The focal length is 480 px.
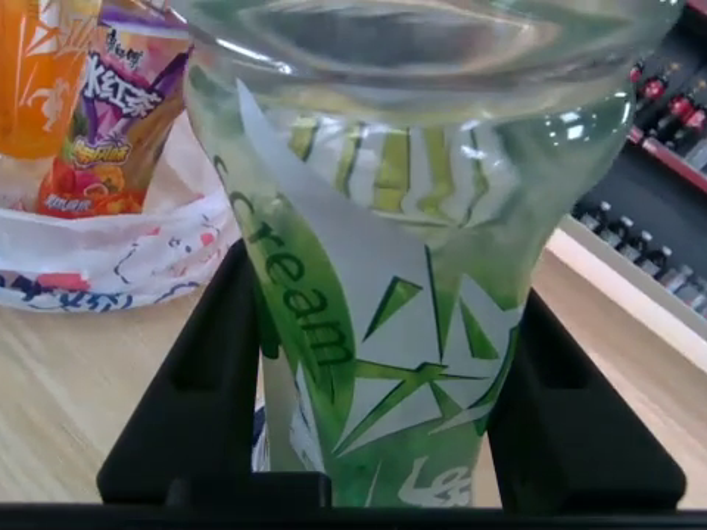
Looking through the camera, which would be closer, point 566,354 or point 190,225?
point 566,354

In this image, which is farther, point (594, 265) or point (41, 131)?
point (594, 265)

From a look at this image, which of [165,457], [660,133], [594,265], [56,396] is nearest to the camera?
[165,457]

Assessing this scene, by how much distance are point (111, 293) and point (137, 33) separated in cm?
14.6

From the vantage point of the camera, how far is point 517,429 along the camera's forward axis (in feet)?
0.282

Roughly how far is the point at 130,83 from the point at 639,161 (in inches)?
80.98

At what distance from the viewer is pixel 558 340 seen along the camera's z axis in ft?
0.306

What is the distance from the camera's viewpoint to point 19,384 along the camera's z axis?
23.4 centimetres

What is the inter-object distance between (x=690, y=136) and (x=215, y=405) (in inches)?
91.14

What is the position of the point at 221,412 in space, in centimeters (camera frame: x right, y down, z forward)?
(-2.1, 2.4, 7.5)

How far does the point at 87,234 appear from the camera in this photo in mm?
262

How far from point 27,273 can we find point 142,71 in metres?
0.125

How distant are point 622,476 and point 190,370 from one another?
0.069 meters

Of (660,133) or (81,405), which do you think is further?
(660,133)

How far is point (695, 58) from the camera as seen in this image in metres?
1.886

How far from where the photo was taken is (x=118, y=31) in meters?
0.250

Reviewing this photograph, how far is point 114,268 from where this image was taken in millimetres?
271

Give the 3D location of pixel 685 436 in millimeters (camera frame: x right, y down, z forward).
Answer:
(325, 169, 489)

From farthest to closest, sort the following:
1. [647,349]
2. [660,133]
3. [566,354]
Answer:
1. [660,133]
2. [647,349]
3. [566,354]

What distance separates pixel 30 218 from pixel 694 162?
2.256 metres

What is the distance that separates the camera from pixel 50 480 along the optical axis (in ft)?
0.690

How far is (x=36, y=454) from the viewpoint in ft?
0.707

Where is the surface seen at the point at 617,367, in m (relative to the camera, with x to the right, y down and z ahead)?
(0.265, 0.104, 0.498)
